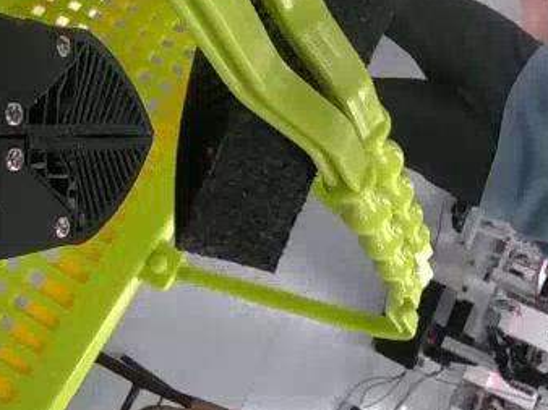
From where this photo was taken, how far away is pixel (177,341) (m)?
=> 2.25 m
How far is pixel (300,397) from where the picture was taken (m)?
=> 3.53 m
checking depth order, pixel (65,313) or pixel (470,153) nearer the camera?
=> pixel (65,313)
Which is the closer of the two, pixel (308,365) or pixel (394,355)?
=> pixel (308,365)
